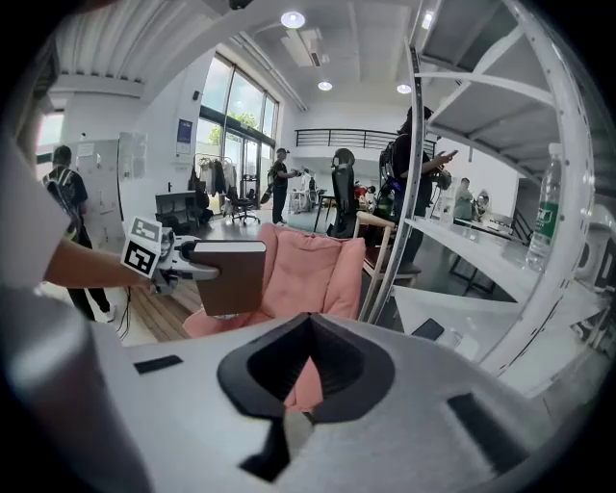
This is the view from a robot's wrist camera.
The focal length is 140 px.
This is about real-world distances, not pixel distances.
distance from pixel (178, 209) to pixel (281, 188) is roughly 2.08 m
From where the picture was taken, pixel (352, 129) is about 4.55 m away.
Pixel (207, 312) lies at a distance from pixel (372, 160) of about 6.05 m.
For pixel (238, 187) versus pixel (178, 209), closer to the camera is pixel (178, 209).
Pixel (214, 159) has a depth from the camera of 2.64 m.
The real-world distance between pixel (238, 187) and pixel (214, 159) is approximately 0.93 m.
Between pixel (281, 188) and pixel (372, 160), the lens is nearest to pixel (281, 188).
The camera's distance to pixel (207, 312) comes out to 0.33 m.
